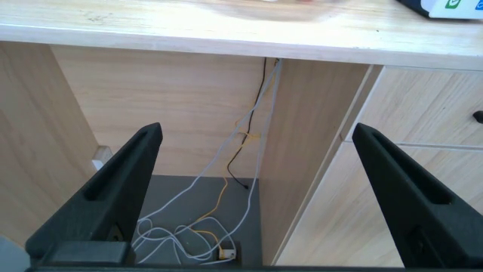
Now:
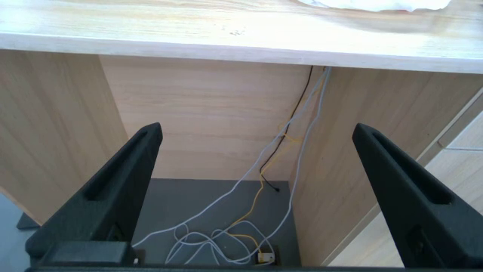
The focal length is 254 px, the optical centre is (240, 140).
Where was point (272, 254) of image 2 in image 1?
[233, 250]
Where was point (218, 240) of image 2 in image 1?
[180, 236]
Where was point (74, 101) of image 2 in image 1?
[17, 92]
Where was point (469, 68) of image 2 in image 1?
[324, 54]
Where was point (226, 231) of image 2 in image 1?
[190, 227]
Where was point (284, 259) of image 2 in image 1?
[245, 256]
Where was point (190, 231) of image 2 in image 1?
[154, 226]
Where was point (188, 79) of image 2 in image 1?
[143, 73]
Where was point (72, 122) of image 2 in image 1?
[15, 113]
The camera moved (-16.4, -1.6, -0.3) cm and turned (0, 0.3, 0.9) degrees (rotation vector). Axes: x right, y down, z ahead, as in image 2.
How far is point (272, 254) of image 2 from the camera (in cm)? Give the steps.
Same point in image 1: (233, 250)
Lens distortion: small
With the camera's turn undone = (233, 250) rotated by (0, -0.3, -0.9) degrees = (233, 250)
Disparity in x = 233 - 272 = -39 px
Pixels from centre = 233 - 240 = -7 px
Depth = (focal length * move right - pixels from centre * move ahead) / disparity = (254 * (-16.4) - (-7) * (-0.3)) / (-39) = (-4165.6 - 2.1) / (-39) = -4167.7 / (-39) = 106.9 cm
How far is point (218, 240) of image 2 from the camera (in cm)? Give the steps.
Same point in image 1: (180, 236)
Lens distortion: small
With the camera's turn undone = (180, 236) rotated by (0, -0.3, -0.9) degrees = (180, 237)
Disparity in x = 180 - 218 = -38 px
Pixels from centre = 180 - 240 = -60 px
Depth = (focal length * move right - pixels from centre * move ahead) / disparity = (254 * (-16.4) - (-60) * (-0.3)) / (-38) = (-4165.6 - 18) / (-38) = -4183.6 / (-38) = 110.1 cm
